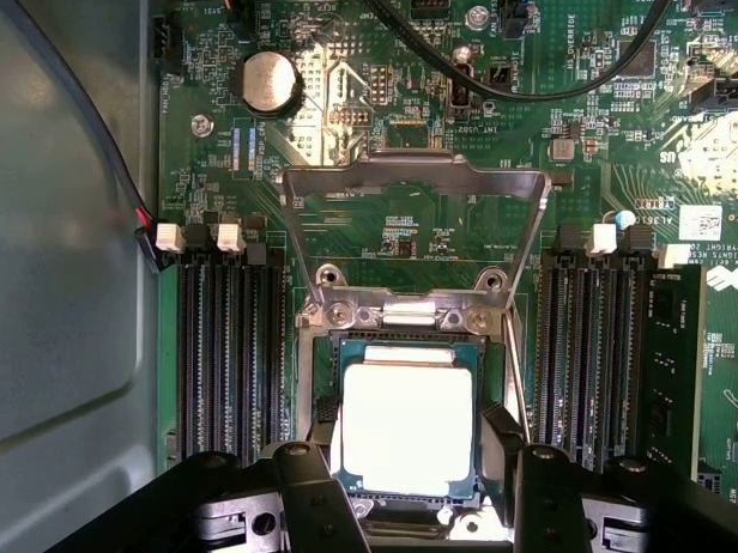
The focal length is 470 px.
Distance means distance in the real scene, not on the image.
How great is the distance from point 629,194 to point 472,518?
12.1cm

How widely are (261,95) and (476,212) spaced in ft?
0.274

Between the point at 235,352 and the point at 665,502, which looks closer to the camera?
the point at 665,502

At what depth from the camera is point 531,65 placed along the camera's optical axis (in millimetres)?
157

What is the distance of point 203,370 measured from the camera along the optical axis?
168mm

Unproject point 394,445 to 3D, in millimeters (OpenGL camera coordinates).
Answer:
(9, -56, -156)

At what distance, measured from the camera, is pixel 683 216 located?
154 millimetres

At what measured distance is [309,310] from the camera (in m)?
0.162

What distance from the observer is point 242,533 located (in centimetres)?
9.0

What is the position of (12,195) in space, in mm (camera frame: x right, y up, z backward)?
(-84, 19, -111)

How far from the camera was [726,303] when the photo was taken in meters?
0.154

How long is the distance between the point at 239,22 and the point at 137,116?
1.84 inches

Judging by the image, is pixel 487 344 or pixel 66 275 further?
pixel 487 344

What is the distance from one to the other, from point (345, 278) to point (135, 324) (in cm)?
7.4

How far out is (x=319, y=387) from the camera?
0.166 metres

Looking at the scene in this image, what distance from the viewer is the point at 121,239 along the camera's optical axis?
15.3cm

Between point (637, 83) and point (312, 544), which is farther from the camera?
point (637, 83)

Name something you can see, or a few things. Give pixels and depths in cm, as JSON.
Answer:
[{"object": "motherboard socket", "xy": [407, 333], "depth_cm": 15.9}, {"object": "cpu", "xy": [407, 429], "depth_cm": 15.6}]
